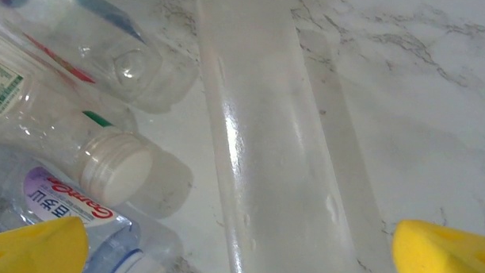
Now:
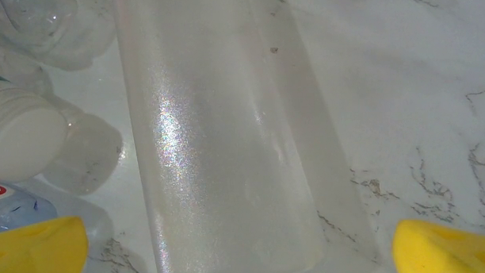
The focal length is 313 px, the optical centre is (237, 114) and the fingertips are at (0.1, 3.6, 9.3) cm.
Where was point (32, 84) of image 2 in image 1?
[121, 122]
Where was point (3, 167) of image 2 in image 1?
[112, 196]
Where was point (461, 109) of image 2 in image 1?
[482, 179]
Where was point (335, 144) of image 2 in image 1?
[370, 198]
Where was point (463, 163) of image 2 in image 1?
[481, 226]
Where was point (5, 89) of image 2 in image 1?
[115, 135]
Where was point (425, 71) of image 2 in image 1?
[452, 143]
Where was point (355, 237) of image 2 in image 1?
out of view
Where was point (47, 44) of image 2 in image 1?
[135, 89]
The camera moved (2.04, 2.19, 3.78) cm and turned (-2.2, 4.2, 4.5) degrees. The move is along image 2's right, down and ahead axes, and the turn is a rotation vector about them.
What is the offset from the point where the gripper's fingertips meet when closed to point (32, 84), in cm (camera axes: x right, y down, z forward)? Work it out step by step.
In image 1: (121, 122)
Lens distortion: small
With the camera's turn undone = (121, 122) rotated by (2.2, -4.2, -4.5) degrees = (95, 120)
Disparity in x = 95 - 32 = 63 px
Pixels from centre = 95 - 237 = -142 px
Depth = (focal length * move right - pixels from centre * move ahead) / disparity = (313 * 2.04 - (-142) * 3.78) / 63 = (638.52 - (-536.76)) / 63 = 1175.28 / 63 = 18.7 cm
Right of the camera: about -12.4 cm
Down from the camera: about -1.8 cm
Offset = (right, down, depth) - fingertips = (-12.4, -1.8, 18.7) - (0.1, 3.6, 9.3) = (-12.5, -5.4, 9.4) cm
Between the fingers? no
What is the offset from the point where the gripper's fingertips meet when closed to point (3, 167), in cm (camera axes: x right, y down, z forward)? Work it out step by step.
In image 1: (112, 196)
Lens distortion: small
With the camera's turn undone = (112, 196) rotated by (2.2, -4.2, -4.5) degrees = (93, 196)
Disparity in x = 93 - 3 = 90 px
Pixels from centre = 93 - 237 = -144 px
Depth = (focal length * move right - pixels from centre * move ahead) / disparity = (313 * 2.04 - (-144) * 3.78) / 90 = (638.52 - (-544.32)) / 90 = 1182.84 / 90 = 13.1 cm
Right of the camera = (x - centre x) * depth / focal length = (3 - 237) * 13.1 / 313 = -9.8 cm
Down from the camera = (y - centre y) * depth / focal length = (167 - 114) * 13.1 / 313 = 2.2 cm
Offset = (right, down, depth) - fingertips = (-9.8, 2.2, 13.1) - (0.1, 3.6, 9.3) = (-9.9, -1.4, 3.8) cm
Between the fingers? no
